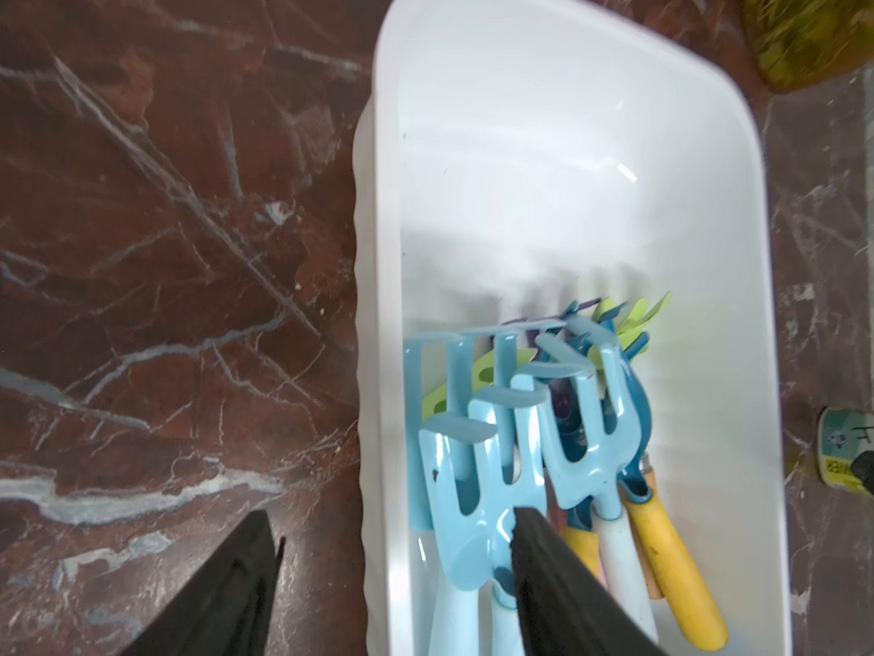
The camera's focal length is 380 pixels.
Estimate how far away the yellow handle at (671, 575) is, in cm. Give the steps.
Actual size ≈ 2.4 cm
Edges: (658, 582), (695, 564)
Size in pixels = √((695 - 658)² + (582 - 564)²) = 41 px
Distance = focal length × actual size / size in pixels = 380 × 2.4 / 41 = 22.2 cm
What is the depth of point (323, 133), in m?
0.186
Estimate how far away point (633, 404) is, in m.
0.212
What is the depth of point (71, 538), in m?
0.139
